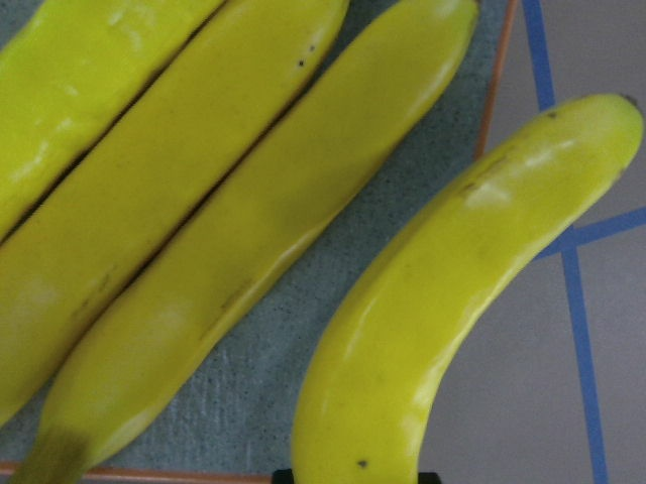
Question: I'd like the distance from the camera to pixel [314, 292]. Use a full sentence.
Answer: The range from the camera to pixel [314, 292] is 8 in.

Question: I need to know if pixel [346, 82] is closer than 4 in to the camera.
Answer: no

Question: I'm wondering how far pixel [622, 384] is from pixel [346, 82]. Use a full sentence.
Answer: The Euclidean distance from pixel [346, 82] to pixel [622, 384] measures 10 in.

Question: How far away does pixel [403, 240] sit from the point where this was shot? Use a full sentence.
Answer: Measured from the camera, pixel [403, 240] is 5 in away.

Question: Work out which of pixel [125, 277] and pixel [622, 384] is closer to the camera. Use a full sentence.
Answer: Comparing how far pixel [125, 277] and pixel [622, 384] are from the camera, the nearer is pixel [125, 277].

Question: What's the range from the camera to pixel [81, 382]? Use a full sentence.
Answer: Pixel [81, 382] sits 5 in from the camera.

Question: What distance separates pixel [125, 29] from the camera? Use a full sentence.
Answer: In this image, the depth of pixel [125, 29] is roughly 5 in.

